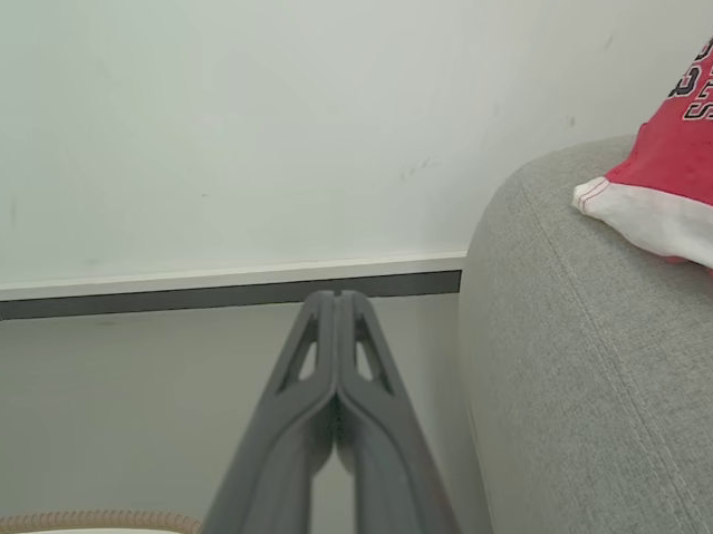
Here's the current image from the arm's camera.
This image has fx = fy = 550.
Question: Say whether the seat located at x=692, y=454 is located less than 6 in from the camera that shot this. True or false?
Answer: False.

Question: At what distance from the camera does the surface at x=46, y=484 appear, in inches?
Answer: Approx. 24 in.

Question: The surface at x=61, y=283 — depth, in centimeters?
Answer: Approx. 81 cm.

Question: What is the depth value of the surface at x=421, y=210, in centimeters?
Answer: Approx. 74 cm.

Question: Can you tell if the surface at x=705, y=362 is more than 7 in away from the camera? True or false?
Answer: True.

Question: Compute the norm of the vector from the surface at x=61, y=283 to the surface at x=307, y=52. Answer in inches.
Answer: Approx. 20 in.

